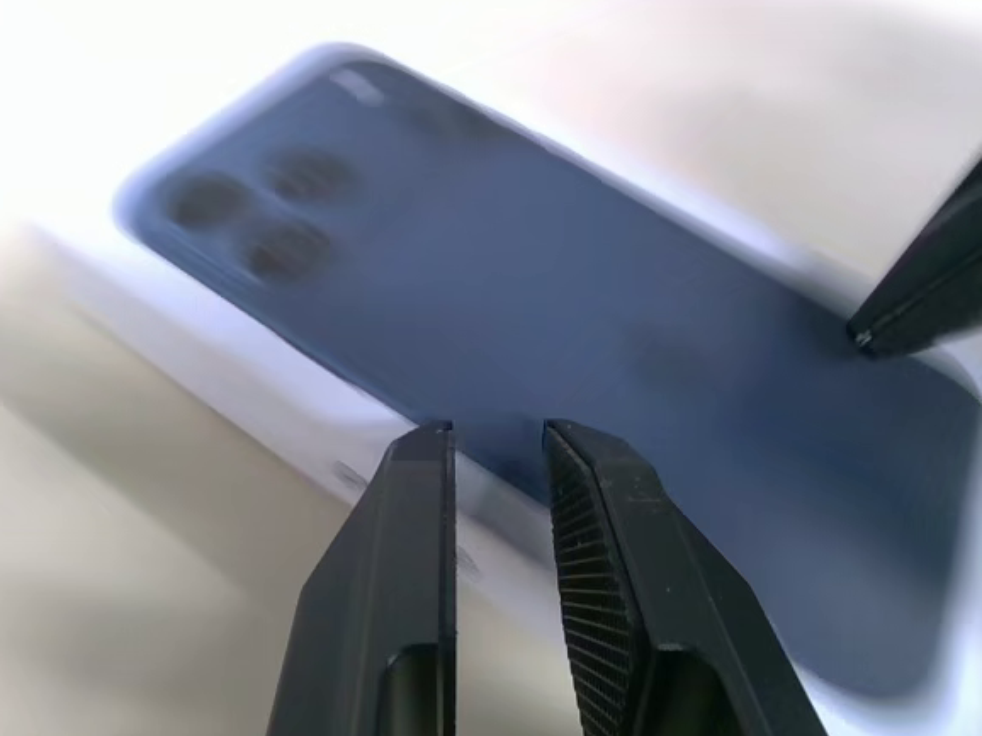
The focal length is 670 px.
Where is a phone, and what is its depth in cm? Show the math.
Location: (304, 216)
Endpoints: (230, 120), (950, 566)
Span in the image = √((950 − 230)² + (566 − 120)²) = 847 px
Actual span ≈ 14.8 cm
Distance from the camera = focal length × actual span / span in the image = 670 × 14.8 / 847 = 11.7 cm
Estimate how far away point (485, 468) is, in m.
0.10
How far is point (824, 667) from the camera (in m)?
0.09
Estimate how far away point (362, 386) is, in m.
0.11
